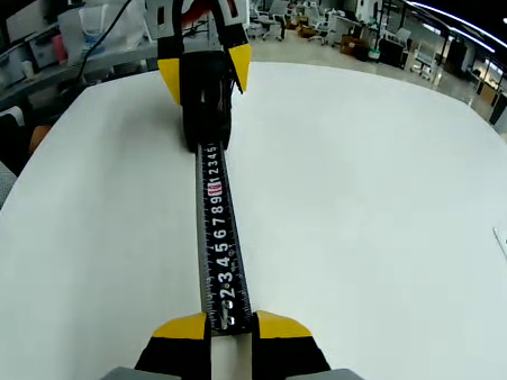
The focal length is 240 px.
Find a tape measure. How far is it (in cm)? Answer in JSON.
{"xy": [225, 290], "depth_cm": 12.9}
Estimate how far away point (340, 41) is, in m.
3.822
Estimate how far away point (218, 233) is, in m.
0.152
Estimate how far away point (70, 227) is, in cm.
16.6
